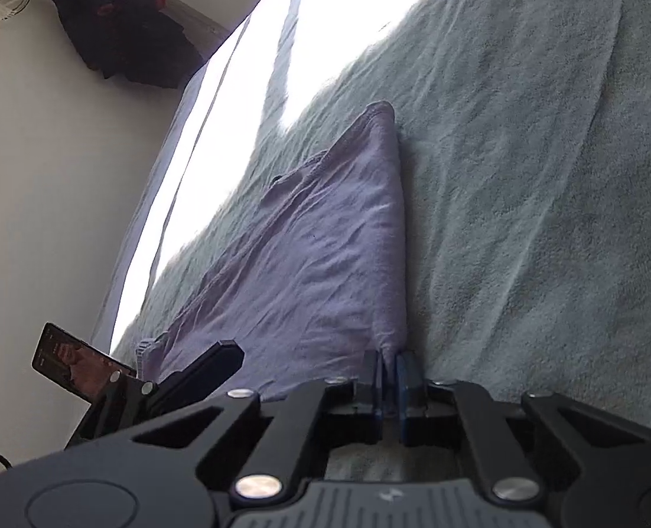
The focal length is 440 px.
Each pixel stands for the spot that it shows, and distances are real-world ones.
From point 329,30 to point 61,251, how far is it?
1769mm

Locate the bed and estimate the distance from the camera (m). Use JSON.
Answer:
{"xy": [619, 158], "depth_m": 0.113}

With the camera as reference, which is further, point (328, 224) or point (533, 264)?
point (328, 224)

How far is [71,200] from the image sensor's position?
1.857 metres

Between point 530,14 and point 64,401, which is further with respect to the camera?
point 64,401

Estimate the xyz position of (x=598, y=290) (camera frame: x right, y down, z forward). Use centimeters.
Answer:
(7.6, 0.8, 10.6)

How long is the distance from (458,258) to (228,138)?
0.525 metres

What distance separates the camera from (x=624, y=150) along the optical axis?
0.369 ft

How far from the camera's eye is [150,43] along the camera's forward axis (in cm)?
216.7

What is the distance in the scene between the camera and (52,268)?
1.670 metres

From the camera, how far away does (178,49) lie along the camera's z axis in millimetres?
2261

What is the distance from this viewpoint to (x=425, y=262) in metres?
0.172

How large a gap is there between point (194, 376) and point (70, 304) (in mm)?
1808

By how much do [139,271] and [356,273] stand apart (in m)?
0.749

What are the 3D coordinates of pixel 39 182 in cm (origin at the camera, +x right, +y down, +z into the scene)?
(-139.3, -37.4, 177.4)

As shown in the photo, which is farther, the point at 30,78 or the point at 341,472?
the point at 30,78

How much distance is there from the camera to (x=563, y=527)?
0.149 ft

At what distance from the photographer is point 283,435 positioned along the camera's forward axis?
2.89 inches
